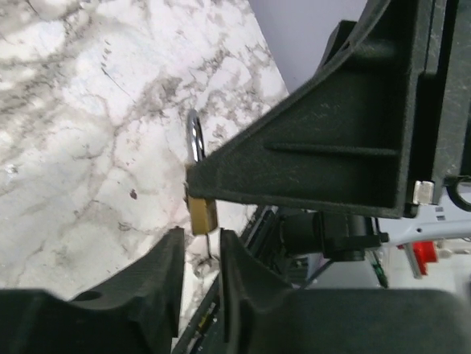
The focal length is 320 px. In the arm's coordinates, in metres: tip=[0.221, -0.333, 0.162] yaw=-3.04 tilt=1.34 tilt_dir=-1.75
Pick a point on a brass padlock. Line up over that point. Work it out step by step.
Brass padlock: at (202, 209)
Spot straight below the gripper: (61, 262)
Gap right in the picture ≈ -0.016 m (as if seen from straight overhead; perspective puts the point's pixel right of the landing spot)
Gap up in the picture ≈ 0.007 m
Picture right, in the arm's axes = (cos(yaw), sin(yaw)) = (cos(-3.04), sin(-3.04)) = (-0.995, -0.101)
Picture up, in the arm's axes = (-sin(yaw), cos(yaw)) = (0.101, -0.995)
Move = gap right · picture right + gap up · picture up = -0.016 · (-0.995, -0.101) + 0.007 · (0.101, -0.995) = (0.017, -0.005) m
Goal = tip + move = (0.221, -0.333) + (0.017, -0.005) = (0.238, -0.338) m
Distance to move = √(0.017² + (-0.005)²) = 0.018 m
Already lined up (within 0.02 m)? 0.018 < 0.02, so yes
